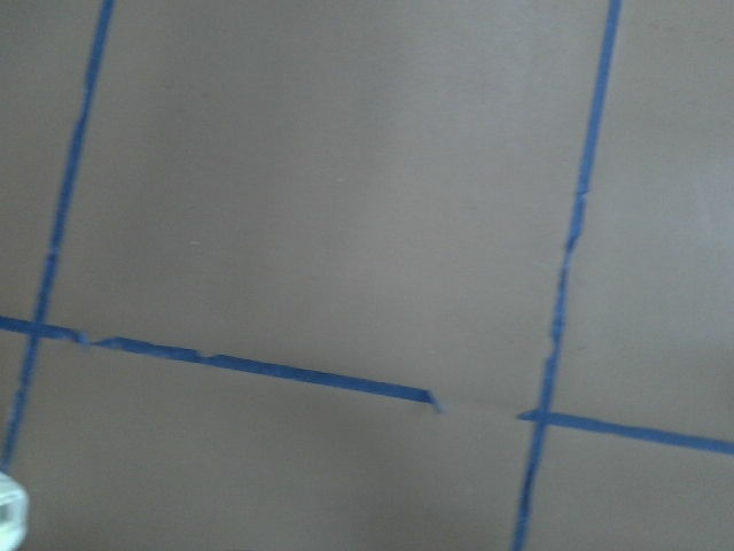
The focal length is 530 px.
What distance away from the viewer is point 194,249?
418mm

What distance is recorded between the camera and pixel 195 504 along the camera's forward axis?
0.403 m

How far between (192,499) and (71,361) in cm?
14.3

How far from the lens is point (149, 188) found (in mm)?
421

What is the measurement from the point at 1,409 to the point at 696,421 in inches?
21.17

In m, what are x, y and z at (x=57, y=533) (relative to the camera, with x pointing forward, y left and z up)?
(0.402, 0.236, -0.198)

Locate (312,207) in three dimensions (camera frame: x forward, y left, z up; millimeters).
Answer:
(420, 43, 53)

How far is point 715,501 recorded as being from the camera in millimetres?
401

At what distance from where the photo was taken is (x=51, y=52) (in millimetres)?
429

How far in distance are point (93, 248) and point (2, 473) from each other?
18.6 centimetres

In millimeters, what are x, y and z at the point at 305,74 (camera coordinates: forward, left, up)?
(427, 50, 161)

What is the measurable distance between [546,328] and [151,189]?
1.081 feet

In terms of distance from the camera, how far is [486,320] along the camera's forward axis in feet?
1.351

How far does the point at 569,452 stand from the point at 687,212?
8.25 inches

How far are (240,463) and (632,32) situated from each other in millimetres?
462

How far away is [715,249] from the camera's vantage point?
0.414 m

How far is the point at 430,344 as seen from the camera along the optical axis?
1.349 ft

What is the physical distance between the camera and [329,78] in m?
0.427
